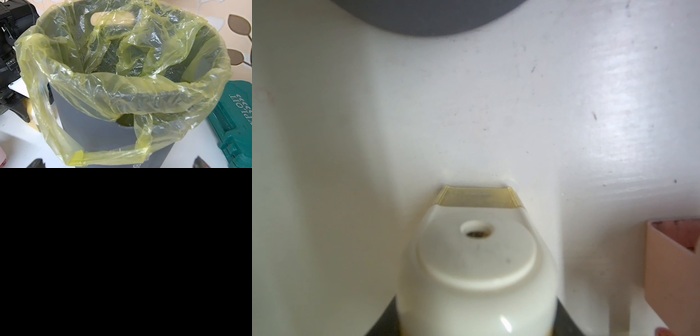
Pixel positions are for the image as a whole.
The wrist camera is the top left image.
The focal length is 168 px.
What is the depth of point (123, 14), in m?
0.283
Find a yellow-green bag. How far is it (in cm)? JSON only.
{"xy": [121, 83], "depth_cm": 12.8}
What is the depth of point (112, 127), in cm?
15.6
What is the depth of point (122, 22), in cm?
28.4
